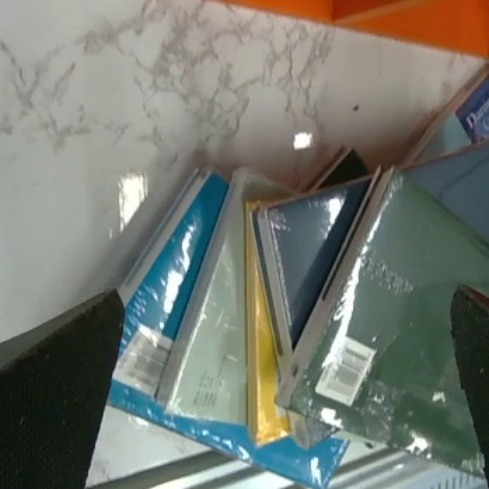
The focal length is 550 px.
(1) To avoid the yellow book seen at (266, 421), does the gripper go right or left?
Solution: right
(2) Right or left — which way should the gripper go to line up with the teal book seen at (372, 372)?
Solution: right
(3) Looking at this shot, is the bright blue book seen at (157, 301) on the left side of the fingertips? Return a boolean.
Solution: true
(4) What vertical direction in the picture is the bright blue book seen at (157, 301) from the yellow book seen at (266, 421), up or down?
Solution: up
